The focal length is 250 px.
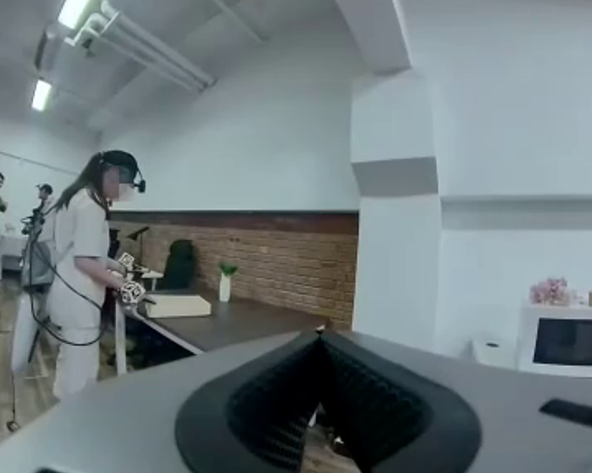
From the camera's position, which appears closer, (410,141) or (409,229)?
(410,141)

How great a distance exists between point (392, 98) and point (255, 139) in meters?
1.115

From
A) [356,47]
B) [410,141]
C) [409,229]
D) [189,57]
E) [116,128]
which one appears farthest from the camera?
[116,128]

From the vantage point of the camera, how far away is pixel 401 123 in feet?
3.393

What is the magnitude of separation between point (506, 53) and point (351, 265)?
1544 millimetres

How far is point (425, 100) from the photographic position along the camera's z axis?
0.977m

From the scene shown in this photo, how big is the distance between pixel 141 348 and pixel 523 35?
12.094 feet

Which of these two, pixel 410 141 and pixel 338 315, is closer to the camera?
pixel 410 141

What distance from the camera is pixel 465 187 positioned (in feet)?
3.315

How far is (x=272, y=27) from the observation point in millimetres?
1865

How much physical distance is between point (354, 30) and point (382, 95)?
34.9 centimetres

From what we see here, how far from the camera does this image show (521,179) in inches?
34.05

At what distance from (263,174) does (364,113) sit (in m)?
0.862

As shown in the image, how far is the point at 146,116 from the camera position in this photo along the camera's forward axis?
3192mm

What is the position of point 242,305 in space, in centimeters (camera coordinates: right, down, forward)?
(-37.1, 47.5, 170.0)

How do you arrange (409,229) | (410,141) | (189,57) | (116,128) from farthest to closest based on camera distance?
(116,128) > (189,57) > (409,229) > (410,141)

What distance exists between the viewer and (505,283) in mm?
989

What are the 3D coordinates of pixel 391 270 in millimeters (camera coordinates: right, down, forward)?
(462, 172, 1167)

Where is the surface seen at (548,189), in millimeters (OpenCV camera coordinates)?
(1132, -187, 796)

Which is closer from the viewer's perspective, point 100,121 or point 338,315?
point 338,315

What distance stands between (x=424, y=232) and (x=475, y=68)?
0.968 metres

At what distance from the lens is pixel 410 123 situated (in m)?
1.008

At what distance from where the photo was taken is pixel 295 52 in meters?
1.740
